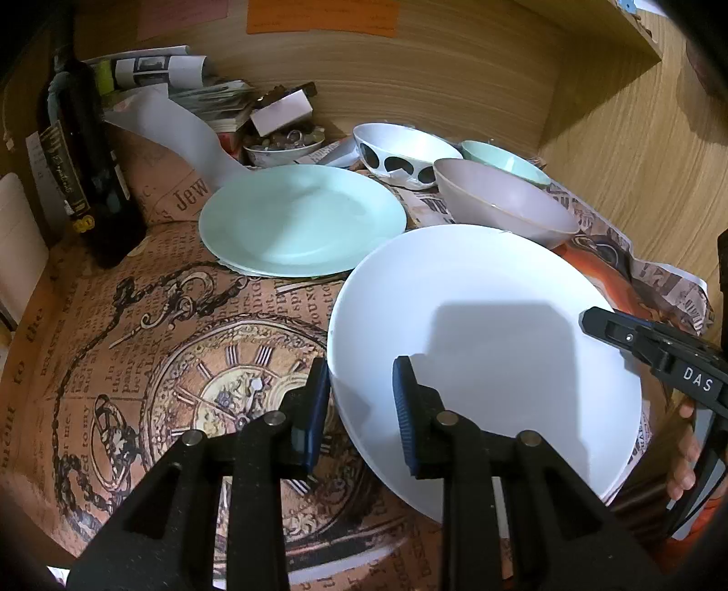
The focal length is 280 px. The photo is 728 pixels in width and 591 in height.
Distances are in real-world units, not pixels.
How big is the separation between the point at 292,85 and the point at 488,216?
1.054 ft

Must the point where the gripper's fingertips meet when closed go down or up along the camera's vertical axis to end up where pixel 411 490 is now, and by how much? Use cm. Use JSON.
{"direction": "down", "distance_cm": 3.4}

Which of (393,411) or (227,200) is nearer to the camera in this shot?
(393,411)

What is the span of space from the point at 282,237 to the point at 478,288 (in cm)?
15.8

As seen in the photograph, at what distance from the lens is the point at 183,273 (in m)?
0.183

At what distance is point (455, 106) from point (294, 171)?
11.20 inches

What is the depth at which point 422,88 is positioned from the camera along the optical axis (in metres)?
0.331

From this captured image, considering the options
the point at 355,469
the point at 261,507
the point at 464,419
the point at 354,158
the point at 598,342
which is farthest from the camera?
the point at 354,158

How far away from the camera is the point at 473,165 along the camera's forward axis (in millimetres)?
278

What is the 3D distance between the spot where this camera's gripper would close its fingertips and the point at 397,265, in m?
0.066

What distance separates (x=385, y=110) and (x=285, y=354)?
377 mm

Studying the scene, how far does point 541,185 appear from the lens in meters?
0.290

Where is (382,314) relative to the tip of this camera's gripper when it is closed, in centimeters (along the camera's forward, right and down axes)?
(1.8, 1.1, -2.3)

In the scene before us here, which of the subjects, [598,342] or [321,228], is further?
[321,228]

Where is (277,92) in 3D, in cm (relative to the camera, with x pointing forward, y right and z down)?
(26.1, -10.3, -24.2)

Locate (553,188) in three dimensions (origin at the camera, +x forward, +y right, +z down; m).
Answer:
(0.397, 0.348, -0.191)

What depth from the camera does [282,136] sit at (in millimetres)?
290

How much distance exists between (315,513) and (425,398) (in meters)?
0.073

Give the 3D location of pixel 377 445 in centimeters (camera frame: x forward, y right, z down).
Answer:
(9.4, 0.6, 5.7)

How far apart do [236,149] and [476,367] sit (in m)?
0.326

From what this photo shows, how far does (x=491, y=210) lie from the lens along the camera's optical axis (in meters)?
0.184

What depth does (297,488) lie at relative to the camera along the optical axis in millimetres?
98

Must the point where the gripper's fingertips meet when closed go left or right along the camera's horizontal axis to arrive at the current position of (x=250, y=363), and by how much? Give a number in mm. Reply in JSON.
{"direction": "left", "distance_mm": 61}

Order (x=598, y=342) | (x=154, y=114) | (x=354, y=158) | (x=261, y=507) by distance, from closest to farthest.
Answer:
(x=261, y=507), (x=598, y=342), (x=154, y=114), (x=354, y=158)

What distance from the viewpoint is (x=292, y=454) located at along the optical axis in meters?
0.065

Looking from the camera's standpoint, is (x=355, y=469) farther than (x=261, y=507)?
Yes

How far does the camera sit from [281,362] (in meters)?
0.144
